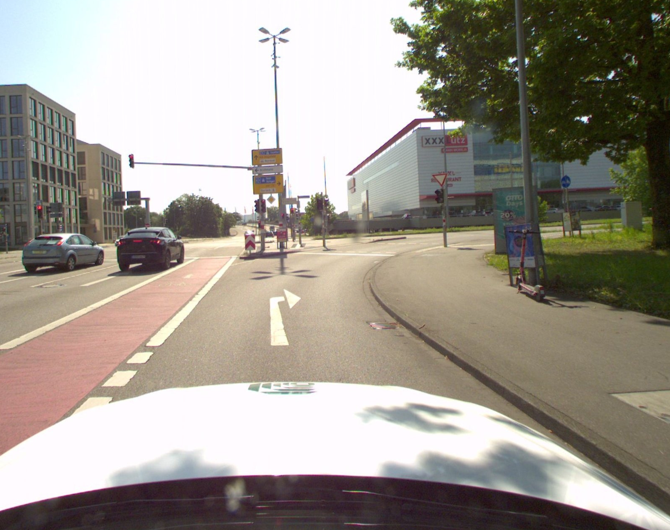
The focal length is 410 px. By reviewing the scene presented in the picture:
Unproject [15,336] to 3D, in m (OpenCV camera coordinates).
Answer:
(-4.74, 1.07, 5.53)

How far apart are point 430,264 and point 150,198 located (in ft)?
143

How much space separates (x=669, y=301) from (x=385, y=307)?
4041mm

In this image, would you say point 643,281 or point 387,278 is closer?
point 643,281

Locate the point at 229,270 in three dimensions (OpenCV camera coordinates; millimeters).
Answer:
(-4052, 181, 15022)

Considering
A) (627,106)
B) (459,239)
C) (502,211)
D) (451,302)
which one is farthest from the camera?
(459,239)

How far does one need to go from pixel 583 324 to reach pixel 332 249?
61.7 feet

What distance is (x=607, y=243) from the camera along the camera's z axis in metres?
18.3

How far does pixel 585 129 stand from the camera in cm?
1174

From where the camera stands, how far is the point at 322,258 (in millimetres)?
19010

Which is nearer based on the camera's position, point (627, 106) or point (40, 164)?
point (627, 106)

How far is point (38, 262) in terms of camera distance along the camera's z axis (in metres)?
13.8

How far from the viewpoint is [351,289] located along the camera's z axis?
10177mm

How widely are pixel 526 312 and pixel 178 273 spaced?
1091cm

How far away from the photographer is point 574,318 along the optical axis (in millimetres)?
6363

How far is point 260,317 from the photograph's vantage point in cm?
720

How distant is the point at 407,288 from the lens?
9681 millimetres

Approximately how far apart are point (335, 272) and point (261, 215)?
3781 centimetres

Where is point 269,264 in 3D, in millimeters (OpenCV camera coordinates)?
(-2794, -23, 16566)

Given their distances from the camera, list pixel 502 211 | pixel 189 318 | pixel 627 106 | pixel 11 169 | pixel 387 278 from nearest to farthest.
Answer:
pixel 189 318, pixel 387 278, pixel 627 106, pixel 502 211, pixel 11 169

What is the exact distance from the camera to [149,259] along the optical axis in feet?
46.9

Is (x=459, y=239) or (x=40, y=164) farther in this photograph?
(x=40, y=164)

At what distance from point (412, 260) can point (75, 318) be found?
11597 millimetres
